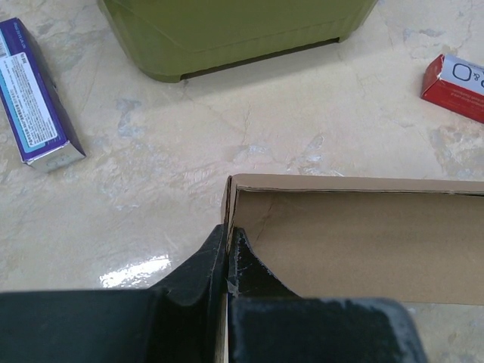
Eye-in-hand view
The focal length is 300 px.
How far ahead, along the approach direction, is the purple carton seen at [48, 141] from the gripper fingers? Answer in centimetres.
The purple carton seen at [48, 141] is 15.9 cm ahead.
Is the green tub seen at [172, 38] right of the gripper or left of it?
Left, as far as I can tell.
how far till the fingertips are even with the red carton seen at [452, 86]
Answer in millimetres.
Estimated 260 mm.
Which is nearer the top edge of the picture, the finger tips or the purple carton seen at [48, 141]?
The purple carton seen at [48, 141] is closer to the top edge than the finger tips.
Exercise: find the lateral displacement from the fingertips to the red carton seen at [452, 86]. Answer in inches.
My estimate is 10.8 in right.
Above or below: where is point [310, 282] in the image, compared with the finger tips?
In the image, point [310, 282] is below the finger tips.
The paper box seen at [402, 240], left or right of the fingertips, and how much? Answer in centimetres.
Approximately 10.9 cm right.
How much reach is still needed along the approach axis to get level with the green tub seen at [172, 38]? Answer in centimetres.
23.2 cm along the approach axis.
